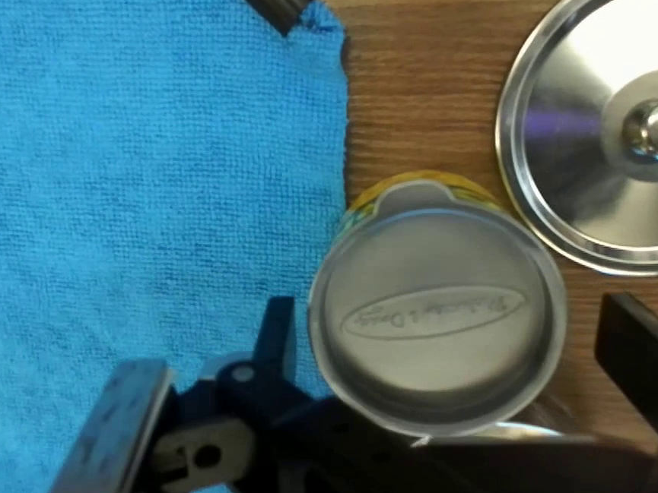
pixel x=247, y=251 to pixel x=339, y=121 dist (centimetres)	5.8
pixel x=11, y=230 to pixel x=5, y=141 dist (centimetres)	3.3
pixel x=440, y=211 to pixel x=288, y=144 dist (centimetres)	7.4
